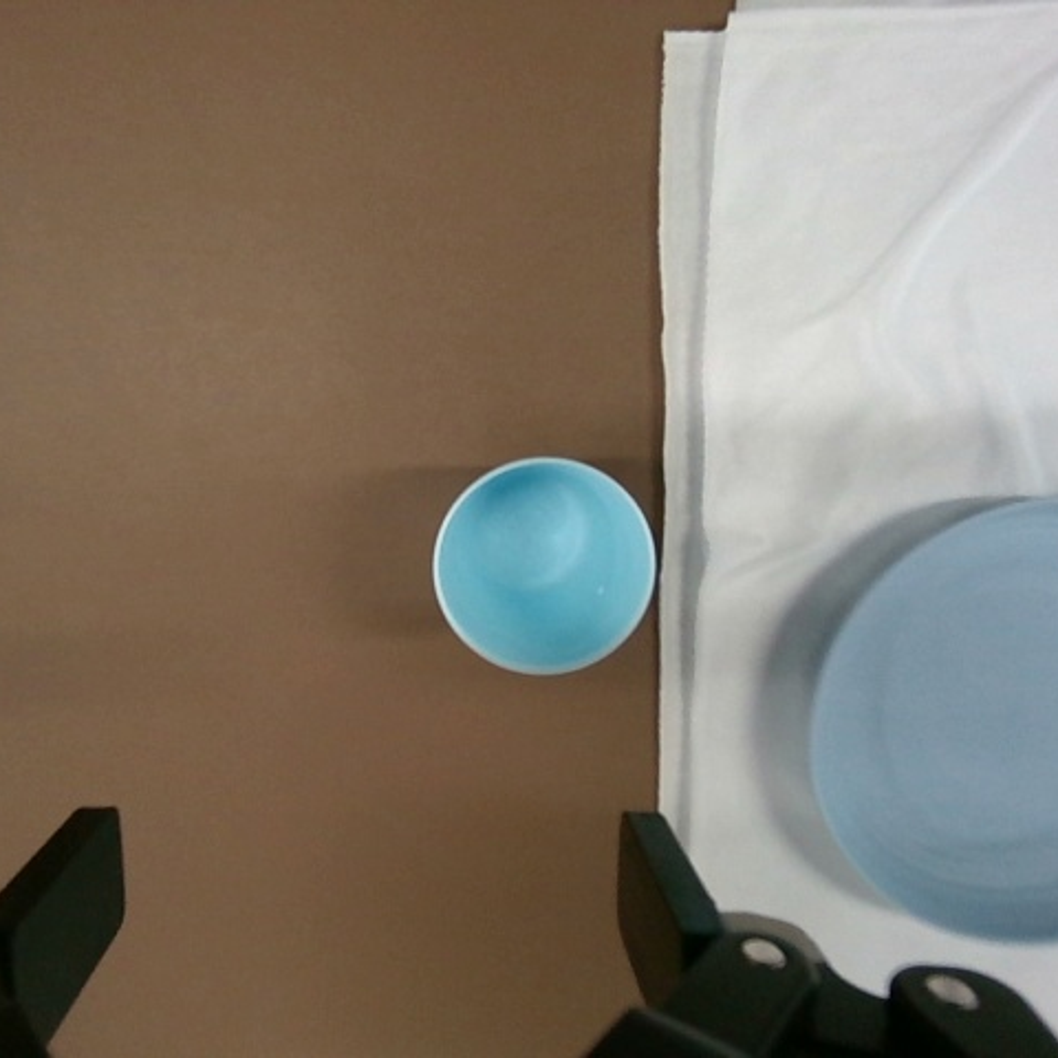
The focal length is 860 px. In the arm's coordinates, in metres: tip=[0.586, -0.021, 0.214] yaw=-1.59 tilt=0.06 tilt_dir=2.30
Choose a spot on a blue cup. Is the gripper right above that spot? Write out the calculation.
Blue cup: pixel (545, 552)
Spot straight below the gripper: (421, 614)
Error right in the picture: about 0.055 m
Error up in the picture: about 0.028 m
Picture right, in the arm's axes = (cos(yaw), sin(yaw)) = (cos(-1.59), sin(-1.59)) = (-0.019, -1.000)
Picture up, in the arm's axes = (-sin(yaw), cos(yaw)) = (1.000, -0.019)
Move = error right * picture right + error up * picture up = 0.055 * (-0.019, -1.000) + 0.028 * (1.000, -0.019) = (0.027, -0.056) m
New position = tip + move = (0.586, -0.021) + (0.027, -0.056) = (0.613, -0.077) m
Length of the move = sqrt(0.027^2 + (-0.056)^2) = 0.062 m
Lined up (within 0.02 m)? 0.062 >= 0.02, so no
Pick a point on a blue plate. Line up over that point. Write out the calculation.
Blue plate: pixel (968, 704)
Spot straight below the gripper: (421, 614)
Error right in the picture: about 0.242 m
Error up in the picture: about -0.042 m
Picture right, in the arm's axes = (cos(yaw), sin(yaw)) = (cos(-1.59), sin(-1.59)) = (-0.019, -1.000)
Picture up, in the arm's axes = (-sin(yaw), cos(yaw)) = (1.000, -0.019)
Move = error right * picture right + error up * picture up = 0.242 * (-0.019, -1.000) + (-0.042) * (1.000, -0.019) = (-0.047, -0.241) m
New position = tip + move = (0.586, -0.021) + (-0.047, -0.241) = (0.539, -0.262) m
Length of the move = sqrt((-0.047)^2 + (-0.241)^2) = 0.246 m
Lined up before moving (within 0.02 m)? 0.246 >= 0.02, so no
